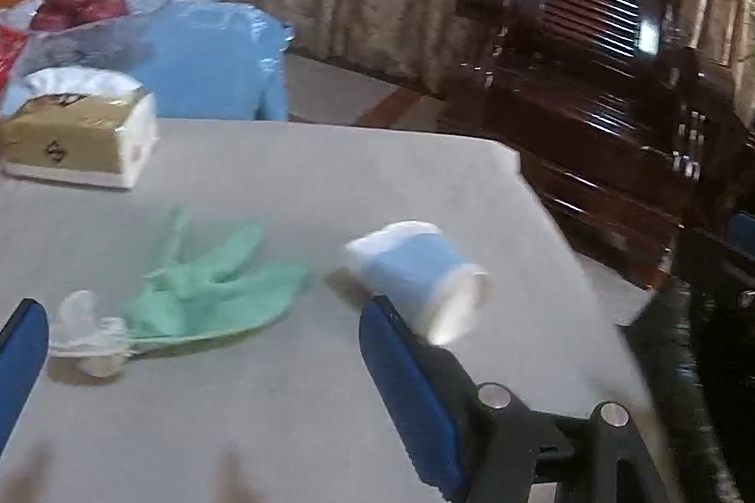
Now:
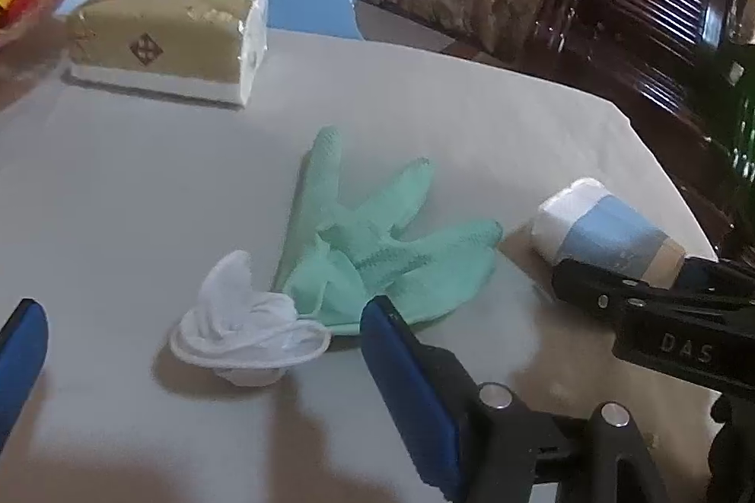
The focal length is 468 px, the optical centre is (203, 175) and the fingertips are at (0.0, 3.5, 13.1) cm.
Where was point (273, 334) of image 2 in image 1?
[98, 338]
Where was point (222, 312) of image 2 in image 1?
[75, 328]
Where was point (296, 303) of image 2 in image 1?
[126, 324]
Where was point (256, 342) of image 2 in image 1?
[88, 342]
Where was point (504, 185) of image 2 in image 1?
[336, 231]
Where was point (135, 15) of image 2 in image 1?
[47, 126]
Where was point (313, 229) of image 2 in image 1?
[145, 277]
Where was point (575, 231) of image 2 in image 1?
[376, 264]
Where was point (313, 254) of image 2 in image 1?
[143, 293]
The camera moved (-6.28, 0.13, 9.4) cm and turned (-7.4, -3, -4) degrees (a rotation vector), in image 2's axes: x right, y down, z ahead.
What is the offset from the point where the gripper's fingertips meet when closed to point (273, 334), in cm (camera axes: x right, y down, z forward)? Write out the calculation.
Same point in image 1: (98, 338)
Lens distortion: too large to triangulate
Depth ≈ 12.6 cm
Right of the camera ≈ 2.0 cm
Down from the camera ≈ 4.5 cm
From the fingertips = (right, down, depth) − fingertips = (2.0, 4.5, 12.6) − (0.0, 3.5, 13.1) = (2.0, 1.0, -0.5) cm
Is that point where the fingertips would close? yes
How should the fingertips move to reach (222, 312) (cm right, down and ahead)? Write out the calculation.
Same point in image 1: (75, 328)
Lens distortion: too large to triangulate
Depth ≈ 13.0 cm
Right of the camera = (x − centre x) × depth ÷ focal length = (222 − 203) × 13.0 ÷ 468 = 0.5 cm
Down from the camera = (y − centre y) × depth ÷ focal length = (312 − 175) × 13.0 ÷ 468 = 3.8 cm
From the fingertips = (right, down, depth) − fingertips = (0.5, 3.8, 13.0) − (0.0, 3.5, 13.1) = (0.5, 0.3, -0.1) cm
Is that point where the fingertips would close? yes
